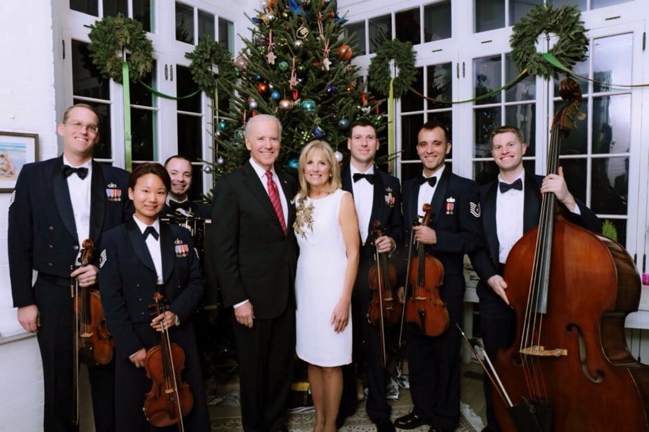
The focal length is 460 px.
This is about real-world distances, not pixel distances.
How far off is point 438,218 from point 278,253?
876 mm

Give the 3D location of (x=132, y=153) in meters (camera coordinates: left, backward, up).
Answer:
(1.44, -3.46, 0.47)

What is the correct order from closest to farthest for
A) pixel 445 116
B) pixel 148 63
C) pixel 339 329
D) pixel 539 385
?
pixel 539 385
pixel 339 329
pixel 148 63
pixel 445 116

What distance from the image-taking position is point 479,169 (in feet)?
12.2

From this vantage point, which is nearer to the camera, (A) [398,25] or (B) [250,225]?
(B) [250,225]

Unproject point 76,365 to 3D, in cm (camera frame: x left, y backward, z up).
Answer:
(111, -207, -67)

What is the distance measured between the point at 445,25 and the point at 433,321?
2.65 m

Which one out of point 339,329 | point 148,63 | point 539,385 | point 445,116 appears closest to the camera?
point 539,385

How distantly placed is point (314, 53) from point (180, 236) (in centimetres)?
167

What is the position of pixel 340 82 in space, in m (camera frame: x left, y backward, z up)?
(-0.11, -3.18, 0.92)

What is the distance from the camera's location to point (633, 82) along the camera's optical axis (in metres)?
3.04

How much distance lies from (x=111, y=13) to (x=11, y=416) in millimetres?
2615

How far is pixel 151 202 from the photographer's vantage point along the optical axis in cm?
199

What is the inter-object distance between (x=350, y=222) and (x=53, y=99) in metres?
1.65

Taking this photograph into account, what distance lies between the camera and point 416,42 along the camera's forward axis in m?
3.96

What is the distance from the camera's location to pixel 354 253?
85.2 inches

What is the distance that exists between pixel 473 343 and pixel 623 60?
7.56 ft

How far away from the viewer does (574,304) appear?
69.6 inches

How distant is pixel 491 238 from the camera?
232cm

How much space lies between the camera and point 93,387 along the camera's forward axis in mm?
2139

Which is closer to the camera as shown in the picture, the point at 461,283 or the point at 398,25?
the point at 461,283

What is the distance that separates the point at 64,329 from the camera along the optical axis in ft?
6.82

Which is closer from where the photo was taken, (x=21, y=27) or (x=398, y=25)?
(x=21, y=27)
